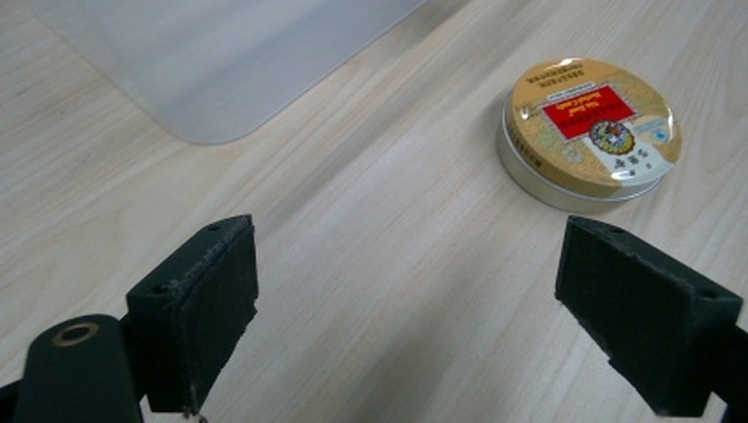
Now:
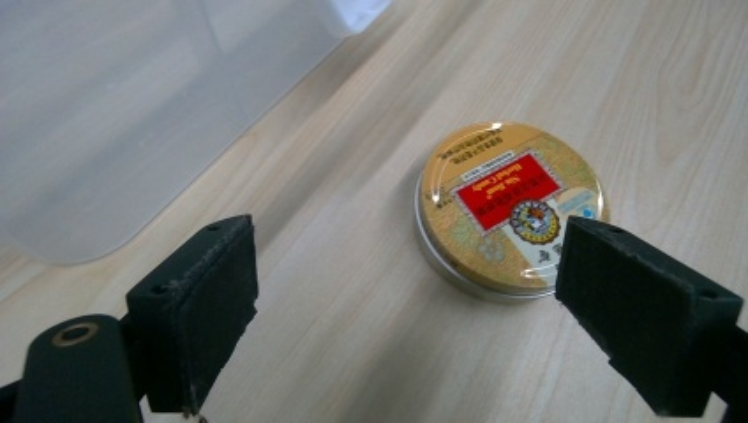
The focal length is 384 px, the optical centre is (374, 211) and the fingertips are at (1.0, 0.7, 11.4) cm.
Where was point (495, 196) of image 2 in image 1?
[576, 114]
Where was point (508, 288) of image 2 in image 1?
[587, 183]
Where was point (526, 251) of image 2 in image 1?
[603, 158]
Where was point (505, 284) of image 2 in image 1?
[584, 180]
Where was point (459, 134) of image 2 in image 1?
[545, 65]
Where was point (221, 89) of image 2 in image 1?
[328, 24]
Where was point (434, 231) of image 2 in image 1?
[523, 135]
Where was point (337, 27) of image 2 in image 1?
out of view
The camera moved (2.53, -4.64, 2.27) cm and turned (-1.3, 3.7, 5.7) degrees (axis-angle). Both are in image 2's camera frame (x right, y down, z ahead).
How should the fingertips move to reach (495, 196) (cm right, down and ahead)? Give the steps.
Same point in image 1: (576, 114)
Lens distortion: small
With the camera's turn undone = (576, 114) rotated by (1.3, -3.7, -5.7) degrees = (536, 90)
Disparity in y = 90 - 196 = -106 px
Pixels from centre = 90 - 211 = -121 px
Depth = (focal length × move down - pixels from centre × move ahead) / disparity = (384 × (-4.64) - (-121) × 2.27) / (-106) = (-1781.76 - (-274.67)) / (-106) = -1507.09 / (-106) = 14.2 cm
Right of the camera = (x - centre x) × depth / focal length = (495 - 374) × 14.2 / 384 = 4.5 cm
Down from the camera = (y - centre y) × depth / focal length = (196 - 211) × 14.2 / 384 = -0.6 cm
From the fingertips = (right, down, depth) - fingertips = (4.5, -0.6, 14.2) - (1.0, 0.7, 11.4) = (3.5, -1.3, 2.8) cm
Between the fingers? no
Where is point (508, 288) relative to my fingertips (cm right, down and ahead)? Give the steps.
Same point in image 1: (587, 183)
Lens distortion: small
With the camera's turn undone = (587, 183) rotated by (1.3, -3.7, -5.7) degrees = (552, 156)
Disparity in y = 156 - 288 = -132 px
Pixels from centre = 156 - 211 = -55 px
Depth = (focal length × move down - pixels from centre × move ahead) / disparity = (384 × (-4.64) - (-55) × 2.27) / (-132) = (-1781.76 - (-124.85)) / (-132) = -1656.91 / (-132) = 12.6 cm
Right of the camera = (x - centre x) × depth / focal length = (508 - 374) × 12.6 / 384 = 4.4 cm
Down from the camera = (y - centre y) × depth / focal length = (288 - 211) × 12.6 / 384 = 2.5 cm
From the fingertips = (right, down, depth) - fingertips = (4.4, 2.5, 12.6) - (1.0, 0.7, 11.4) = (3.4, 1.8, 1.2) cm
Between the fingers? no
